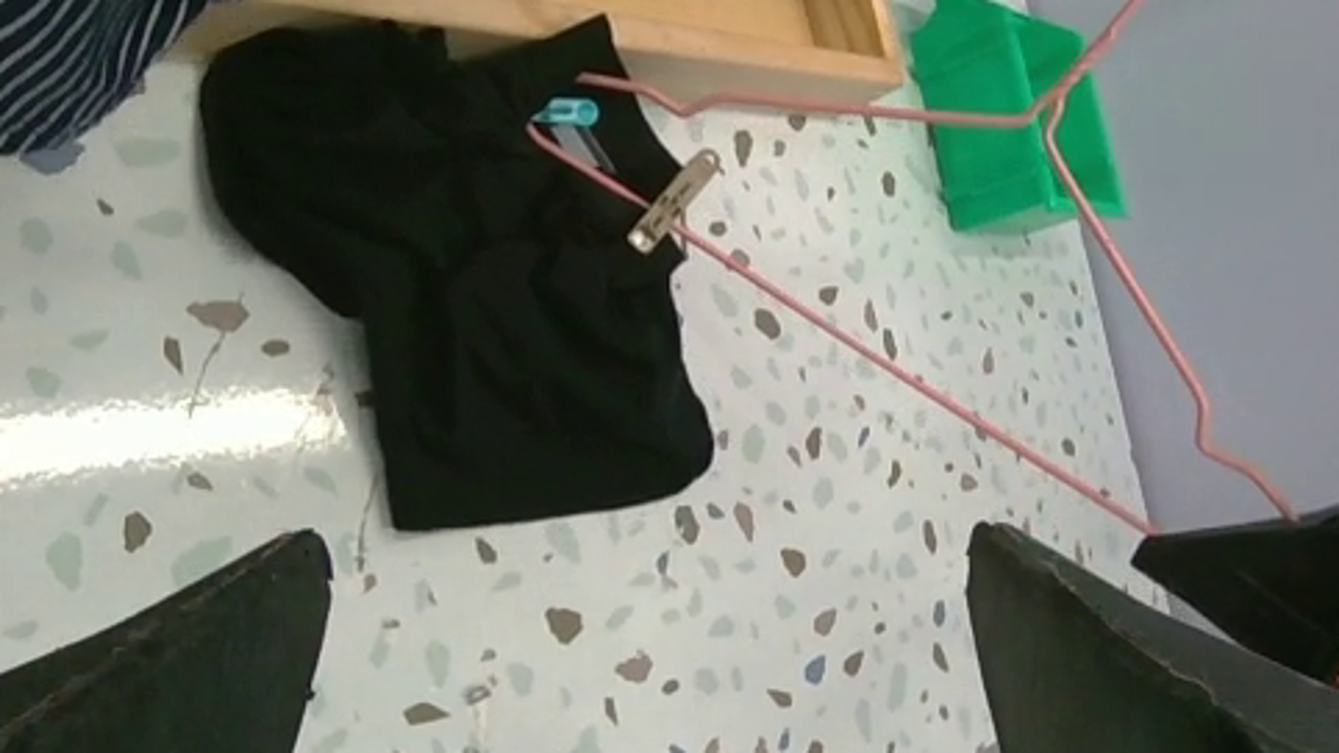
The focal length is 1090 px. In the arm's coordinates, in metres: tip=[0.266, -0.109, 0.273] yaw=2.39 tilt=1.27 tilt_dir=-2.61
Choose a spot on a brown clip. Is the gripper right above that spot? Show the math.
Brown clip: at (656, 223)
Spot straight below the gripper: (83, 632)
Gap right in the image ≈ 0.193 m
Gap up in the image ≈ 0.187 m
Image right, in the arm's axes = (cos(yaw), sin(yaw)) = (cos(2.39), sin(2.39)) = (-0.731, 0.683)
Image up, in the arm's axes = (-sin(yaw), cos(yaw)) = (-0.683, -0.731)
Move = gap right * image right + gap up * image up = 0.193 * (-0.731, 0.683) + 0.187 * (-0.683, -0.731) = (-0.269, -0.005) m
Target = tip + move = (0.266, -0.109) + (-0.269, -0.005) = (-0.003, -0.114) m
Distance to move = sqrt((-0.269)^2 + (-0.005)^2) = 0.269 m
Lined up (within 0.02 m)? 0.269 >= 0.02, so no
